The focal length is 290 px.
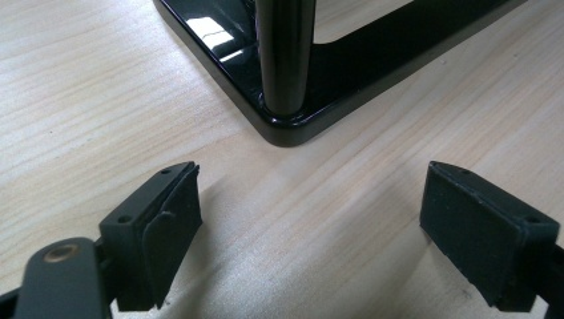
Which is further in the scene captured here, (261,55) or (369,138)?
(369,138)

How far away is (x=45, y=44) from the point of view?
0.14 metres

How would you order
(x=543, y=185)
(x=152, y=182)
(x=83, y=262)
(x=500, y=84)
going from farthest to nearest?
(x=500, y=84) > (x=543, y=185) > (x=152, y=182) > (x=83, y=262)

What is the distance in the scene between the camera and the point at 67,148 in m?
0.12

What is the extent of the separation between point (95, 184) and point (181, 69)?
2.50 inches

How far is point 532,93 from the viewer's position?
131 mm

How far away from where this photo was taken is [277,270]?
9.5 cm

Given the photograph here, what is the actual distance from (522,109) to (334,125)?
85 mm

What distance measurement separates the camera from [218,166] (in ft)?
0.37

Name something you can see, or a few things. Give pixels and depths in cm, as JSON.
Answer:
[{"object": "black upright post", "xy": [285, 53], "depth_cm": 8.4}]

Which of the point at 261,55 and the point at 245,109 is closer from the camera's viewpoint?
the point at 261,55

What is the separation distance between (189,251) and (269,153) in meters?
0.05

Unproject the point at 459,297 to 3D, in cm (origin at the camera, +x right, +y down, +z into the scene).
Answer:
(5.6, 4.4, 9.1)

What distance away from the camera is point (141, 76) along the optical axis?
0.443 ft

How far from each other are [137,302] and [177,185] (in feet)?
0.09

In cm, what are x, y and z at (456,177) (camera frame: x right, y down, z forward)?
(4.6, 0.5, 7.7)

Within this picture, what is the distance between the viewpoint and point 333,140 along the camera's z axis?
0.12m

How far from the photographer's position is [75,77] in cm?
13.5
